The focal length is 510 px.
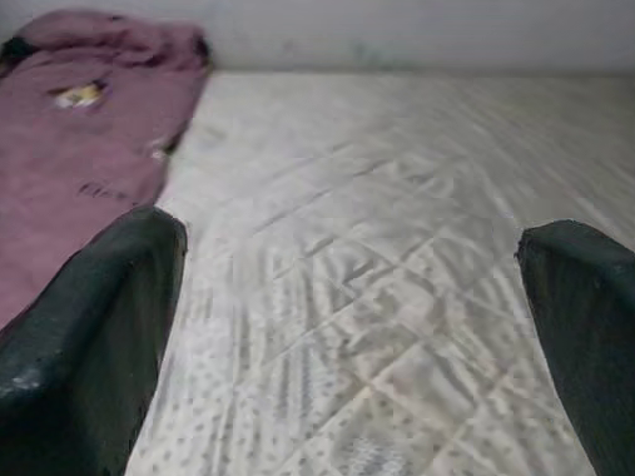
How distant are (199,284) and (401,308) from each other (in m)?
0.254

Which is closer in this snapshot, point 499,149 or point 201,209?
point 201,209

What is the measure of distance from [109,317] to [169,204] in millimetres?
758

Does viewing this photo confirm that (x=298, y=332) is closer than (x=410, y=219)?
Yes

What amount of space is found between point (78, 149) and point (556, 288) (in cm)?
92.5

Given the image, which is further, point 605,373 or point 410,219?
point 410,219

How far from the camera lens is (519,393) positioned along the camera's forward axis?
1.729 feet

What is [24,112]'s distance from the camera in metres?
0.989

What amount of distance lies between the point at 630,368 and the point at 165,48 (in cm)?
126.1

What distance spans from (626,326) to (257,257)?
2.084 feet

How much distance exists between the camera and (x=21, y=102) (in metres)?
1.026

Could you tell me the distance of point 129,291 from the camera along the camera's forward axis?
72 mm

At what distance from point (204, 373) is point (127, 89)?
779 millimetres

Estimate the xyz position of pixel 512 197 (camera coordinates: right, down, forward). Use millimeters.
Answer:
(321, -67, 832)

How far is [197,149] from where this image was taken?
94.2 cm

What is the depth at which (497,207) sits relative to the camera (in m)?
0.806

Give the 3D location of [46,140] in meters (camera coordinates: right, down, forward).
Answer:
(-0.485, -0.174, 0.901)

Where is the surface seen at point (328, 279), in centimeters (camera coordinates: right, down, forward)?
(1.5, 5.4, 66.1)

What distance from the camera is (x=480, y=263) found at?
69.2cm

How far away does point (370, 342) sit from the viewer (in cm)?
57.8

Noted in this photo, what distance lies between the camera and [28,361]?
0.057m

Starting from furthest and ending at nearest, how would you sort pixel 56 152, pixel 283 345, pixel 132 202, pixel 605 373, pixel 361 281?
pixel 56 152 > pixel 132 202 > pixel 361 281 > pixel 283 345 > pixel 605 373

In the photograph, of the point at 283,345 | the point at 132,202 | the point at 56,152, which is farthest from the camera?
the point at 56,152
